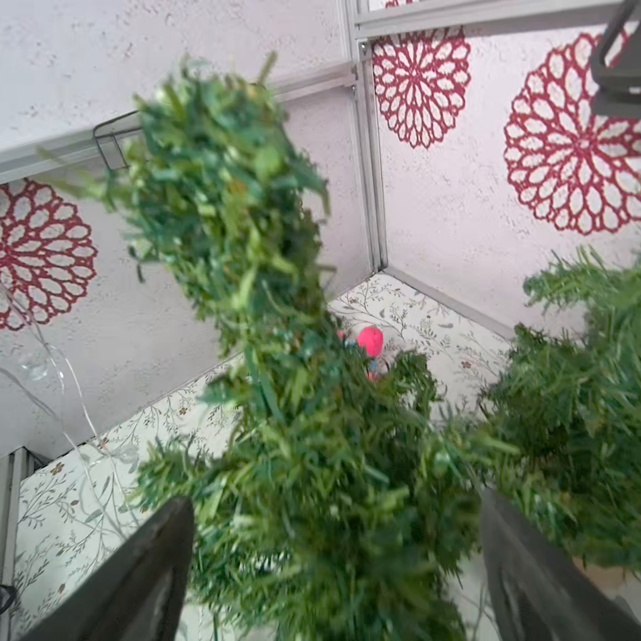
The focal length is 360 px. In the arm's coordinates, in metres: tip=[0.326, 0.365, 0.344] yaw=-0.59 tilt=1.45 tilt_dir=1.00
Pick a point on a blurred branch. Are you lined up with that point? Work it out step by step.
Blurred branch: pixel (327, 444)
Spot straight below the gripper: (358, 578)
Gap right in the image: about -0.004 m
Gap up in the image: about 0.025 m
Image right, in the arm's axes = (cos(yaw), sin(yaw)) = (cos(-0.59), sin(-0.59)) = (0.831, -0.556)
Image up, in the arm's axes = (-sin(yaw), cos(yaw)) = (0.556, 0.831)
Move = gap right * image right + gap up * image up = -0.004 * (0.831, -0.556) + 0.025 * (0.556, 0.831) = (0.011, 0.023) m
Goal = tip + move = (0.326, 0.365) + (0.011, 0.023) = (0.337, 0.388) m
Length of the move = sqrt(0.011^2 + 0.023^2) = 0.025 m
Lined up (within 0.02 m)? 0.025 >= 0.02, so no
